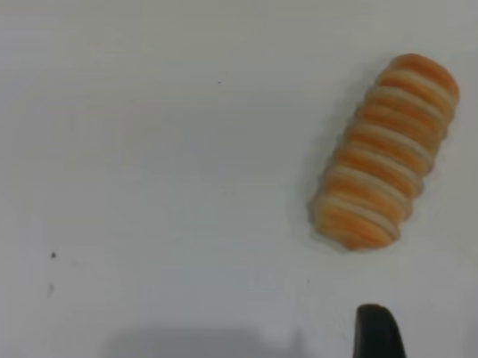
Compute the real length of the bread located at 384,151. (Unit: cm)
12.0

Tell me the width of the bread located at 384,151 in the real world. (Unit: cm)
5.7

distance camera the bread located at 384,151
(Unit: cm)
31.5

